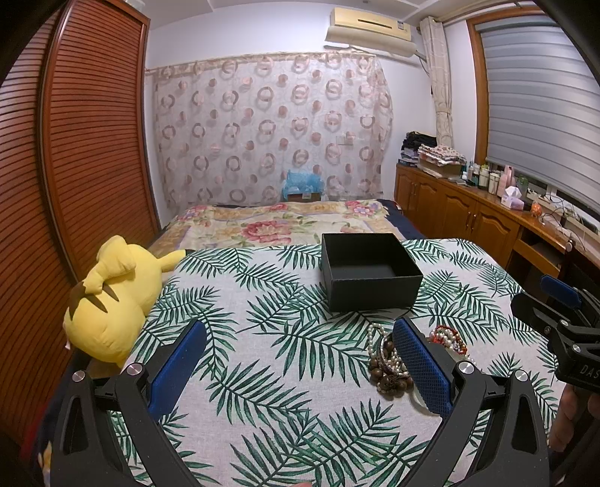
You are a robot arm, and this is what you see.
**depth from camera for the spot at <435, 161>
(Unit: mm) Roughly is fine.**
1483

**how far away is the spot at <222, 82> from the camera in this shot
(Unit: mm) Roughly is fine.**
1559

**How far is the spot at <245, 154> from the spot at <275, 407> in mm? Roughly is fine.**
2104

**Is the spot at <245, 154> less than 5000 mm out from the lens? Reply YES or NO.**
YES

**Which is closer to where the photo was taken from, the spot at <235, 239> or the spot at <434, 423>?**
spot at <434, 423>

**Depth of the spot at <449, 299> from the viewer in mm? Roughly is fine.**
308

**Compute the norm of the vector from the spot at <434, 423> to the spot at <435, 161>. (Unit: mm) Roughly is fine.**
1861

**Can you tell how far the spot at <275, 407> is from the camera in mm? Roughly is fine.**
190

